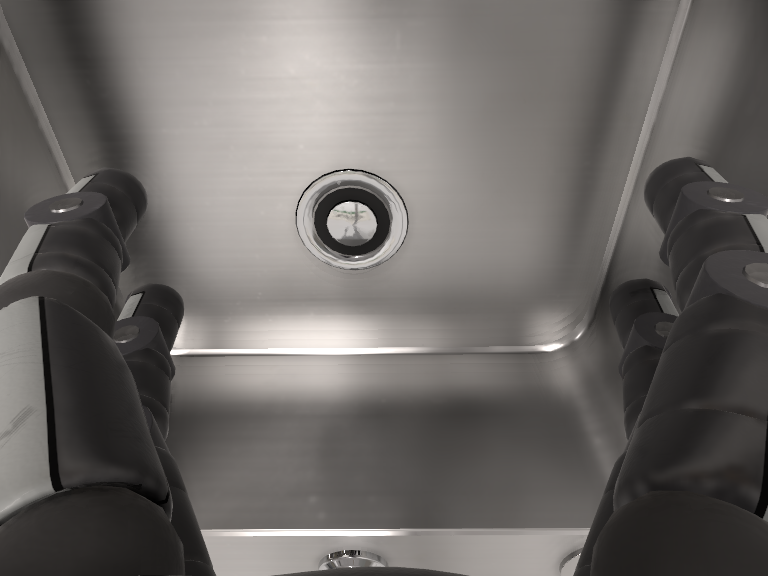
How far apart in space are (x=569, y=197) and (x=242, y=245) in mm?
268

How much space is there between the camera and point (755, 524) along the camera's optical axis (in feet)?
0.14

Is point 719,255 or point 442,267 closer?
point 719,255

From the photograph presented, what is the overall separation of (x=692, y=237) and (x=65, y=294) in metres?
0.11

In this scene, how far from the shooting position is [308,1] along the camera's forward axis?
0.29 meters

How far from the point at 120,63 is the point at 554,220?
334 millimetres

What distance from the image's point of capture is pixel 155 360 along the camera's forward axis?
119 millimetres

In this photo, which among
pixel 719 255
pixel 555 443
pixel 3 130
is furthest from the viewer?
pixel 555 443

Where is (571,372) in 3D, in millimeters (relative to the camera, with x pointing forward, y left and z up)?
(433, -173, -78)

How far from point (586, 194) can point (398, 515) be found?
28.1 centimetres

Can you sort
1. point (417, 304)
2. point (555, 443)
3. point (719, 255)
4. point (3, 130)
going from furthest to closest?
point (417, 304)
point (555, 443)
point (3, 130)
point (719, 255)

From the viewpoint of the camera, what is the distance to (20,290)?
0.07 metres

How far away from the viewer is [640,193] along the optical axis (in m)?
0.35

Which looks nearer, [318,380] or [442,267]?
[442,267]

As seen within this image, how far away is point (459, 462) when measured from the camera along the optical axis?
372 mm

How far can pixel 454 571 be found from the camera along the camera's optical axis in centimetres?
36.4

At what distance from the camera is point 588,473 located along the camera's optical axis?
0.36 metres

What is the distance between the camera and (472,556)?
35.0 centimetres

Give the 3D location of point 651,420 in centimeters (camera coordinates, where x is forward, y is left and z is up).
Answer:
(5.6, -3.2, -1.6)

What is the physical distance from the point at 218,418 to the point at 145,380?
0.32m

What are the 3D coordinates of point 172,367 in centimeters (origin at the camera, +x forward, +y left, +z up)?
(13.2, 5.9, -2.2)

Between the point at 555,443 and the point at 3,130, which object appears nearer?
the point at 3,130

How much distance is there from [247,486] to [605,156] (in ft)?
1.20
